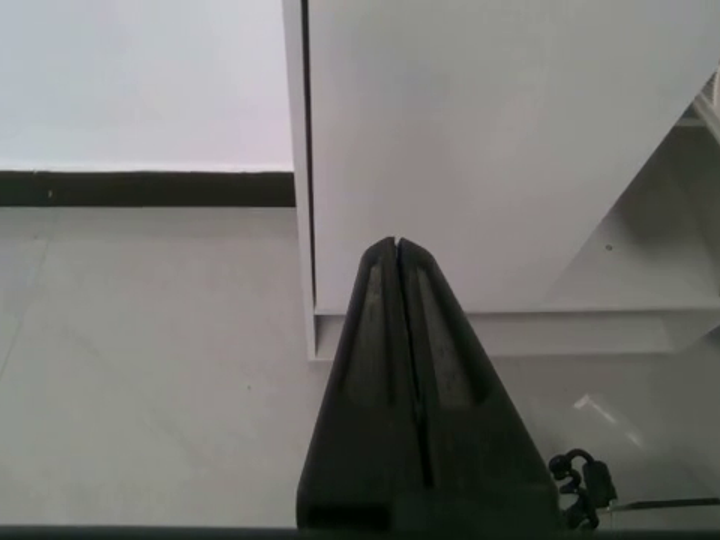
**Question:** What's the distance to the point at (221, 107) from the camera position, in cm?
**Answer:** about 65.9 cm

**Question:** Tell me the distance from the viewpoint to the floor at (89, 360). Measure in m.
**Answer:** about 0.652 m

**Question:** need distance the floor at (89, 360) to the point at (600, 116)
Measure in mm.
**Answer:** about 663 mm

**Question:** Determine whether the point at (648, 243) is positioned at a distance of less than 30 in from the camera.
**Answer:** yes

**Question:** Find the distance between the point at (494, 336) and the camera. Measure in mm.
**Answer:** about 701 mm

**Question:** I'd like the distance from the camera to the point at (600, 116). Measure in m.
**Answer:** about 0.352 m

